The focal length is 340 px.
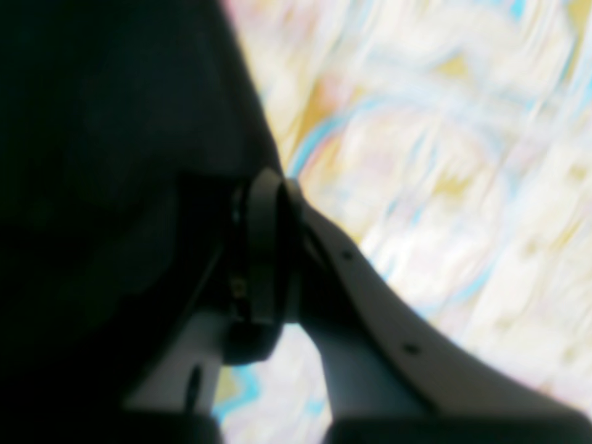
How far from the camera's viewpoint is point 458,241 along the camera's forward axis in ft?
0.416

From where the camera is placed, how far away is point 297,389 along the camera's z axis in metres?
0.127

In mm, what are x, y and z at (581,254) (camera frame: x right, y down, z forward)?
(107, 12, 134)

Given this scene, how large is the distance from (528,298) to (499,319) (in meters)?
0.013

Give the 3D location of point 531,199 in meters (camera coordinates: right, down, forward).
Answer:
(0.084, -0.008, 0.127)

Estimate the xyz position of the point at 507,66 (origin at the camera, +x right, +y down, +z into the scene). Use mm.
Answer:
(69, -51, 116)

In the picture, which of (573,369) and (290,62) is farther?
(573,369)

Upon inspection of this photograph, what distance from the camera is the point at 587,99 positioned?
4.81 inches

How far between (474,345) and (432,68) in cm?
10.1

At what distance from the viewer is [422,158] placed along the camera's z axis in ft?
0.390

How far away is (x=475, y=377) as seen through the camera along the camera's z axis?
0.054m

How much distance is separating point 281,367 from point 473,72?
121mm

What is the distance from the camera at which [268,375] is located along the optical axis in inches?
4.89

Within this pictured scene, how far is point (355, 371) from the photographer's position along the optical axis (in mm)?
68

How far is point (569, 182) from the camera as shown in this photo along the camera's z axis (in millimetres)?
128

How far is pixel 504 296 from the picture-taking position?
0.436ft

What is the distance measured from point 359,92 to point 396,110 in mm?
14

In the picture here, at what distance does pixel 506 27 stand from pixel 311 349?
0.127m

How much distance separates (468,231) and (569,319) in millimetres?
56
